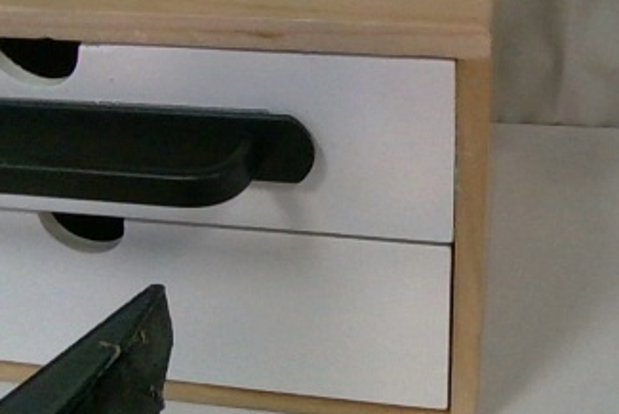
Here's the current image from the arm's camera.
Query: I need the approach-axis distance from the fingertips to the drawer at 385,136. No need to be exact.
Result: 16 centimeters
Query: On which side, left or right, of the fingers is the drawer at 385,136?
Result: left
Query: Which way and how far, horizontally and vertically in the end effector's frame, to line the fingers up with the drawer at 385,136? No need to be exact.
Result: left by 2 centimeters / down by 7 centimeters
